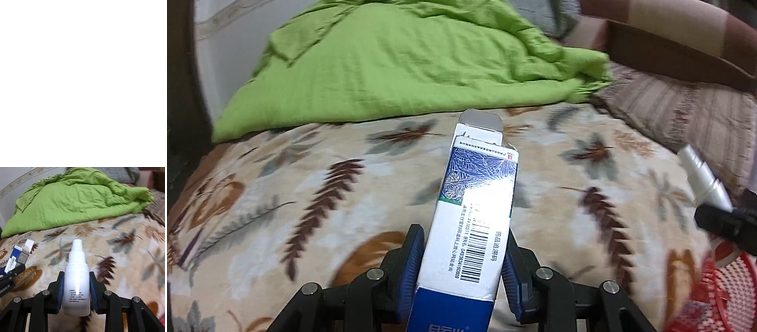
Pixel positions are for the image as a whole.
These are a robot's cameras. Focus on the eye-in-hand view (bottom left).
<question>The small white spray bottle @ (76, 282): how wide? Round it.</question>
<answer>Around 3 cm, I'd say.</answer>
